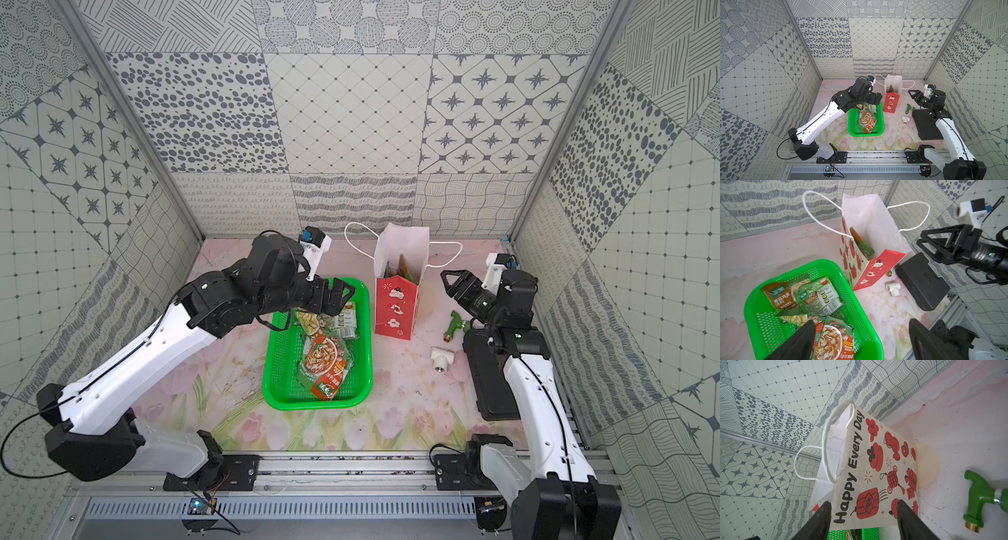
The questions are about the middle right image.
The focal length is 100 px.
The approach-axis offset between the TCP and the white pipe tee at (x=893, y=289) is 30.5 centimetres.
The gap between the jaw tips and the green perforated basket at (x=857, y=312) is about 26.0 centimetres.
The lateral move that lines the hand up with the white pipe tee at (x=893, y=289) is 14.0 centimetres right.
